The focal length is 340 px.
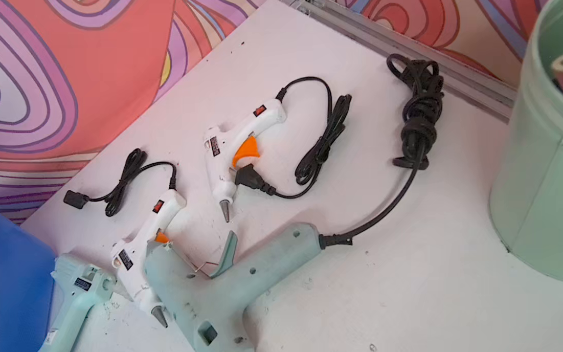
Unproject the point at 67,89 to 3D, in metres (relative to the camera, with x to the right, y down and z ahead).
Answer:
(-0.321, -0.121, 0.503)

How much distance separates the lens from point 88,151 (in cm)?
56.5

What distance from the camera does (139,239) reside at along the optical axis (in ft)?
1.285

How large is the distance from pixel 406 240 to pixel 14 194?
0.593m

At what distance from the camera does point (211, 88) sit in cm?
51.3

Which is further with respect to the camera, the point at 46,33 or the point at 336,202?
the point at 46,33

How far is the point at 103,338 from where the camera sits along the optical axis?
368 mm

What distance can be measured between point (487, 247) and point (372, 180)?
11.0 centimetres

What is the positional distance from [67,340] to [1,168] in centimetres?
30.1

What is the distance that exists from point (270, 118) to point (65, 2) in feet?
1.022

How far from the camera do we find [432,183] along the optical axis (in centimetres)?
31.8

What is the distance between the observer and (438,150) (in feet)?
1.087

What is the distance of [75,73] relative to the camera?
1.633 ft

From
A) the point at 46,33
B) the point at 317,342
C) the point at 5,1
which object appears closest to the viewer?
the point at 317,342

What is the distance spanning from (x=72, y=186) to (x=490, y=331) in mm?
560

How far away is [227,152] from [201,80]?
0.590 feet

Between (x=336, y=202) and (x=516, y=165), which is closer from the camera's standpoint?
(x=516, y=165)

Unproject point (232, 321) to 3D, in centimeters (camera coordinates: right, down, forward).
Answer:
(-4.3, 11.6, 28.8)

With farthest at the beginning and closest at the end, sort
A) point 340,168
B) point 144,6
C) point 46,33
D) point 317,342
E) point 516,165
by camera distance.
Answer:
point 144,6
point 46,33
point 340,168
point 317,342
point 516,165

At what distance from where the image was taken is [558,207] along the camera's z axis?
0.187 meters

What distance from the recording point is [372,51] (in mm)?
430

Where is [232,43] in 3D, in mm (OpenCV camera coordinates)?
(-79, -195, 548)

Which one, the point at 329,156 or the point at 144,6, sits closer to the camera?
the point at 329,156
